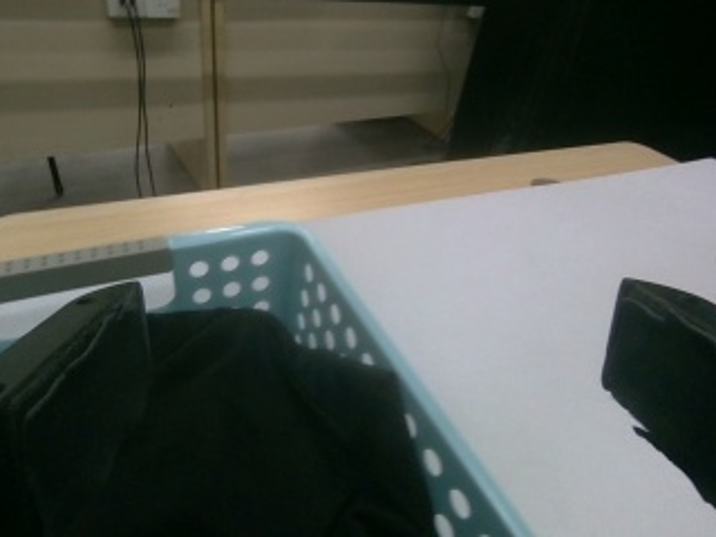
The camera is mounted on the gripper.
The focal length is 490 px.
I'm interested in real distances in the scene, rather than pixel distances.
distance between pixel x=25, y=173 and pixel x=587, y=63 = 1.68 metres
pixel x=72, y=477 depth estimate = 0.06 metres
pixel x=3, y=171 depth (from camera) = 1.49 metres
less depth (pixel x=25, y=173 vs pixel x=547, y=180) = pixel x=547, y=180
